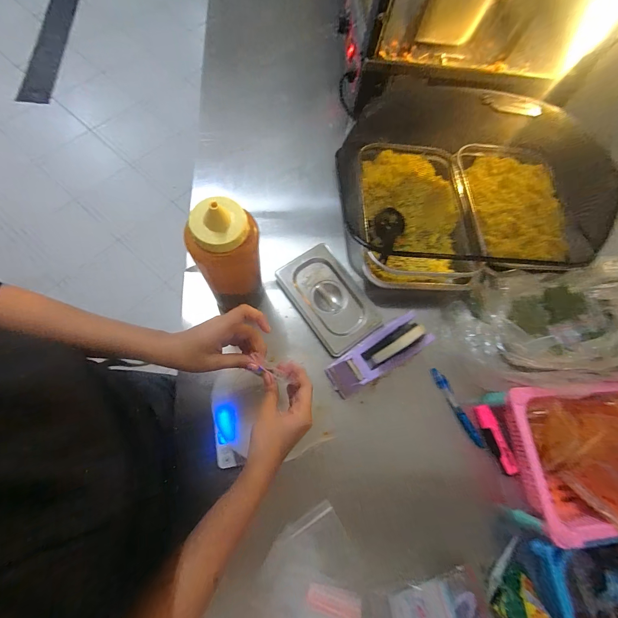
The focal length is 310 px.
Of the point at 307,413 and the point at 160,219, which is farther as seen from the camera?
the point at 160,219

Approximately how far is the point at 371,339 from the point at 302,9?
2.694 feet

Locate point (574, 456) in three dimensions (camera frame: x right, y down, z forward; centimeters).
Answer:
(36.6, 20.4, 42.3)

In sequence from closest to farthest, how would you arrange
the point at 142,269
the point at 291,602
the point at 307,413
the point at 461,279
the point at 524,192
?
the point at 307,413, the point at 291,602, the point at 461,279, the point at 524,192, the point at 142,269

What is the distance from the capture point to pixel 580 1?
49.8 cm

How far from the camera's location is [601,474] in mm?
457

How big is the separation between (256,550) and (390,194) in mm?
583

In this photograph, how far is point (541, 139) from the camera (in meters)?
0.576

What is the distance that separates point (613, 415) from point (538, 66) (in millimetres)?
639

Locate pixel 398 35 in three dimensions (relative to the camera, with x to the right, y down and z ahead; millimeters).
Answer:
(162, -497, 557)

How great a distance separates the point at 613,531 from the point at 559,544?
95 mm

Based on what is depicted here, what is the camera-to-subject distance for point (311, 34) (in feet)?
2.418

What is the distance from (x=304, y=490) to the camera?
434mm

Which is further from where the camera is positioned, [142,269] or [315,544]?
[142,269]

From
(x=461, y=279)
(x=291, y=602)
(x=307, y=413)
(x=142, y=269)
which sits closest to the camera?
(x=307, y=413)

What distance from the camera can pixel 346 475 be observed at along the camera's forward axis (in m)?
0.448

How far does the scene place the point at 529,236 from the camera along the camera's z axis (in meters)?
0.547

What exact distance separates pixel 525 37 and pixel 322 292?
58.6 centimetres

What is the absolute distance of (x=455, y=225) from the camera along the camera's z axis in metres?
0.562

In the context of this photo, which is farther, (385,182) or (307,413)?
(385,182)

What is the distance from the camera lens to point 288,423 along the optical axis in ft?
1.106

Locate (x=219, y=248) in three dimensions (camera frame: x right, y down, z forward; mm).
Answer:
(-94, -63, 322)

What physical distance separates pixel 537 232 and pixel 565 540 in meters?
0.467
